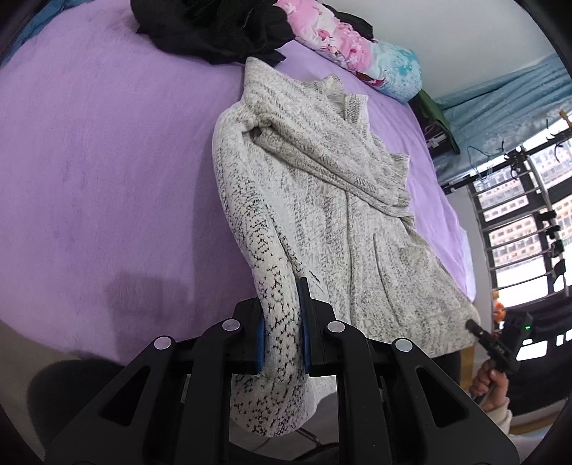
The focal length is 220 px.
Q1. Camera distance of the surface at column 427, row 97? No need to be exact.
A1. 102 cm

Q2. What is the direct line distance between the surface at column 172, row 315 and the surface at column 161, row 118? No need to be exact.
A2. 26 cm

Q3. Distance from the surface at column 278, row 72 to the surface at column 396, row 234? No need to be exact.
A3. 46 cm

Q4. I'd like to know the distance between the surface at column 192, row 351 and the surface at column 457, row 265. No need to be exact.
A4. 83 cm

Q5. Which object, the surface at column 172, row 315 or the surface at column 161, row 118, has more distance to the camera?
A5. the surface at column 161, row 118

